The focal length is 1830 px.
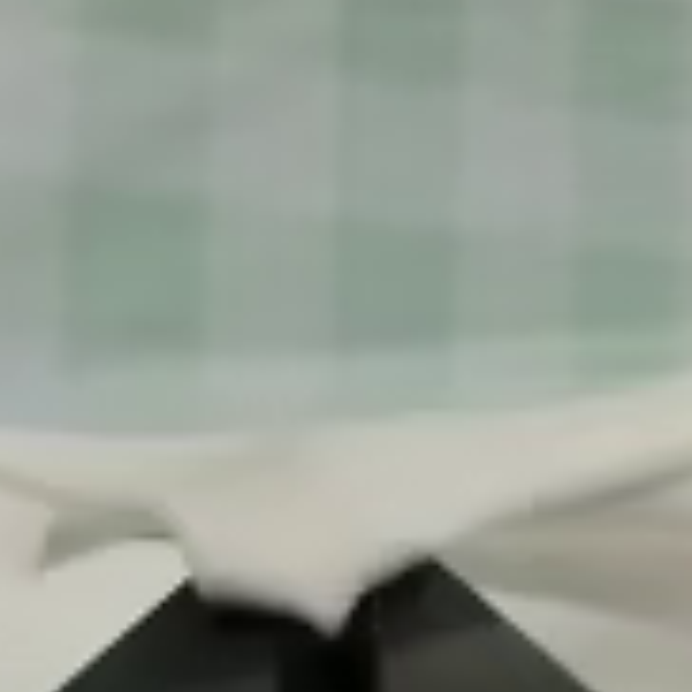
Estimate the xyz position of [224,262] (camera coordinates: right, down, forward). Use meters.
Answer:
(-0.032, -0.022, 0.478)

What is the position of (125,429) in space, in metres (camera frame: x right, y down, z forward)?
(-0.056, 0.021, 0.462)

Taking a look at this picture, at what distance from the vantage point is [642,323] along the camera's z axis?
533mm

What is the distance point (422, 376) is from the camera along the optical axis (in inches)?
19.73

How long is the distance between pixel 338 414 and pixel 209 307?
0.150ft

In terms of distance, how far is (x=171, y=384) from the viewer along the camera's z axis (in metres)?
0.469

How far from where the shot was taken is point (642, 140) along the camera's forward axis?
536 millimetres

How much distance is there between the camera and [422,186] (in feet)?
1.655

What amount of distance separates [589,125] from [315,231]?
0.094 m

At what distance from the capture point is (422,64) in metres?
0.506

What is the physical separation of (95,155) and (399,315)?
95 millimetres

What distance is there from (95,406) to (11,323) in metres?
0.030

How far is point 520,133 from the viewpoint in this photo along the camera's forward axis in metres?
0.518

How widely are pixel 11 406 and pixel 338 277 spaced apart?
0.097 metres

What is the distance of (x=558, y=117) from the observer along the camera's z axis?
52.4 cm

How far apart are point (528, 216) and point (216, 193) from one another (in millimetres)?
95

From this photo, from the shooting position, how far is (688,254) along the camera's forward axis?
543 mm

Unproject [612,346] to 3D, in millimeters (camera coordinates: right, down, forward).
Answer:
(77, 0, 527)
